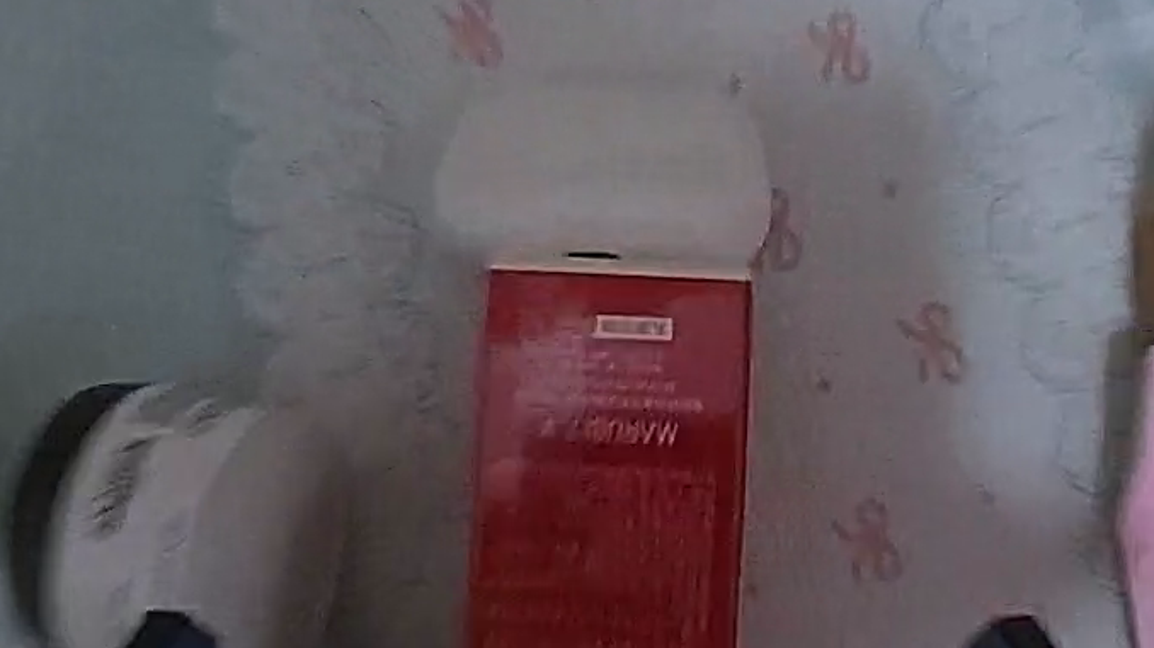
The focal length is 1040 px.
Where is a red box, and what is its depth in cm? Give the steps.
Pixel: (615, 381)
Edges: (469, 586), (739, 599)
Span in the image = sqrt((739 - 469)^2 + (599 - 586)^2) = 270 px
Real span: about 3.9 cm
Distance = focal length * real span / span in the image = 1040 * 3.9 / 270 = 15.0 cm
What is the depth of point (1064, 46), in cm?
18.5
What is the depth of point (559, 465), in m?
0.15
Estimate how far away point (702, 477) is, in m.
0.15
